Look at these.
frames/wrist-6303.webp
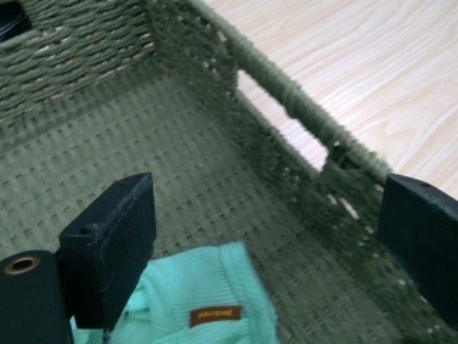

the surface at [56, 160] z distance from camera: 0.272 m
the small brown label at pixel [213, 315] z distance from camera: 0.186 m
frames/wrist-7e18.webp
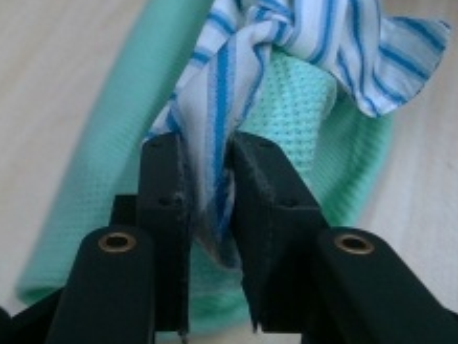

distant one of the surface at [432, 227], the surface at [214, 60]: The surface at [432, 227]
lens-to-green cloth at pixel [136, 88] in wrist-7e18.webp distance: 0.193 m
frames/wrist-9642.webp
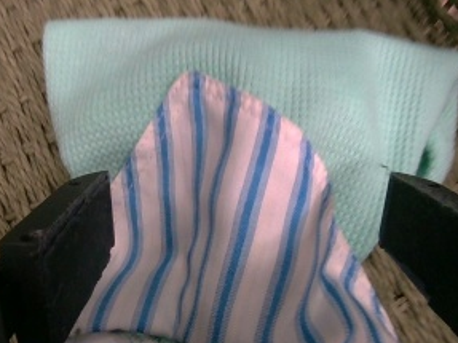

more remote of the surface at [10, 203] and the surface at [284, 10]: The surface at [284, 10]
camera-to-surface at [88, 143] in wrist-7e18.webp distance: 0.184 m
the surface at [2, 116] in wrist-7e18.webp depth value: 0.190 m
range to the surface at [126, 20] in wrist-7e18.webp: 0.215 m
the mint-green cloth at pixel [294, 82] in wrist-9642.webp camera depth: 0.133 m
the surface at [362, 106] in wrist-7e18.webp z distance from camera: 0.136 m
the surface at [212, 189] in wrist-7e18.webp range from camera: 0.099 m
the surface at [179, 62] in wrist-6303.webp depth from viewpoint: 0.284 m
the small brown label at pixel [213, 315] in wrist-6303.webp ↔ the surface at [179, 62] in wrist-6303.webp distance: 0.213 m
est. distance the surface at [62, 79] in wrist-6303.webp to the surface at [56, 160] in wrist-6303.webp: 0.078 m
